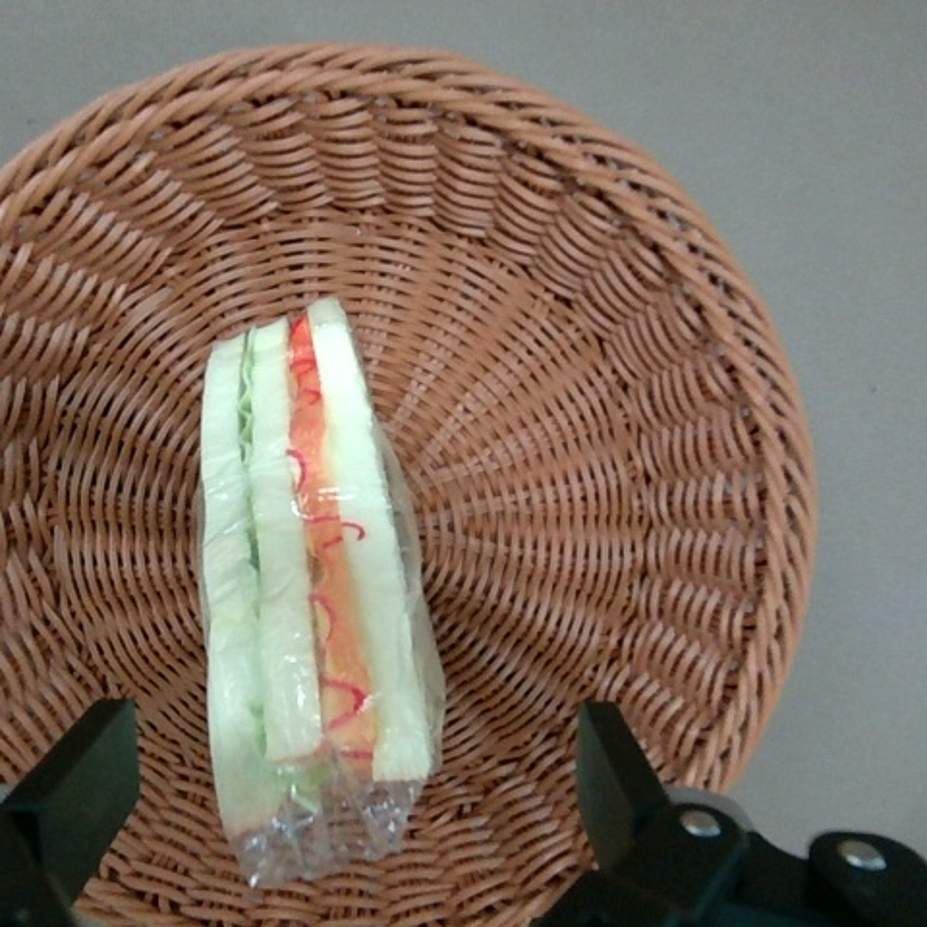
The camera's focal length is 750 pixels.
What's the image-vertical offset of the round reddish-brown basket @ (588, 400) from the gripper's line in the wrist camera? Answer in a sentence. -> The vertical component of the round reddish-brown basket @ (588, 400)'s offset from the gripper axis, in the wrist image, is 6 cm up.
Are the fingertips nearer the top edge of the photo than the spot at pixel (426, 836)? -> Yes.
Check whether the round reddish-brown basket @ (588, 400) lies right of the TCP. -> yes
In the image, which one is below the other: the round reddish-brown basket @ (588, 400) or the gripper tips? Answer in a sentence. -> In the image, the gripper tips are below the round reddish-brown basket @ (588, 400).
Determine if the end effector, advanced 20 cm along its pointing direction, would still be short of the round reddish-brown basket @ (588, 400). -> no
